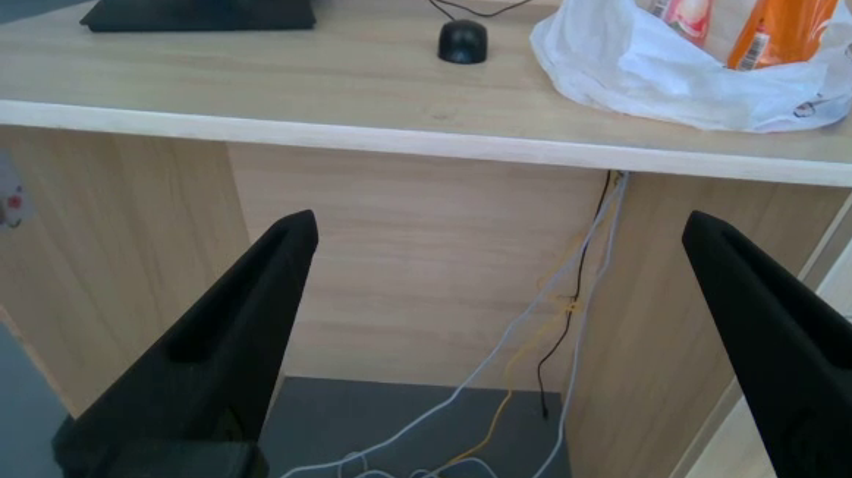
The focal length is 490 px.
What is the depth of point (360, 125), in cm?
34.9
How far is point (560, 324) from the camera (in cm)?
113.3
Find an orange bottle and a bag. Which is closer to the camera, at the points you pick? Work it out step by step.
Orange bottle: at (794, 10), depth ≈ 42.0 cm
Bag: at (623, 66), depth ≈ 32.8 cm
Compare the depths: 32.8 < 42.0
Answer: bag
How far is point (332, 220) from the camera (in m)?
0.99
